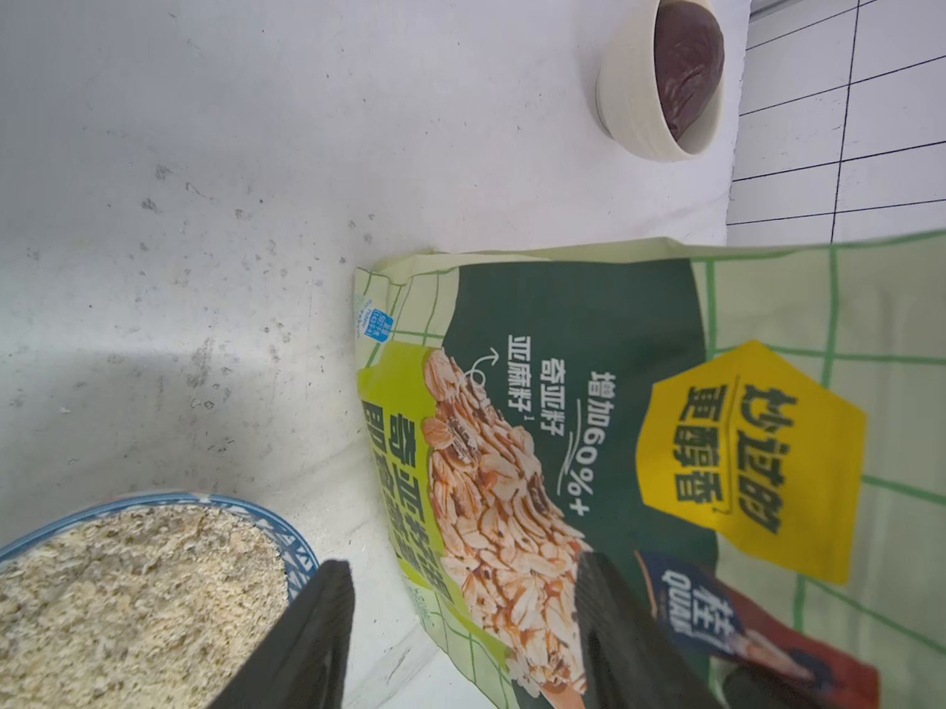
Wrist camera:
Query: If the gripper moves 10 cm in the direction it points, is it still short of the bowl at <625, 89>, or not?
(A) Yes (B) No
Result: A
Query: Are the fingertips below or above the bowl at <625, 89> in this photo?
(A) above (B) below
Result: B
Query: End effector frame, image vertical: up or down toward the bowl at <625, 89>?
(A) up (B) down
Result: A
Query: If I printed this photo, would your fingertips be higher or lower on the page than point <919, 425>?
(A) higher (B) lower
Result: B
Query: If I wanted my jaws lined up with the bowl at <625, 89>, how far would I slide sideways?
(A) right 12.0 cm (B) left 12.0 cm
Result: A
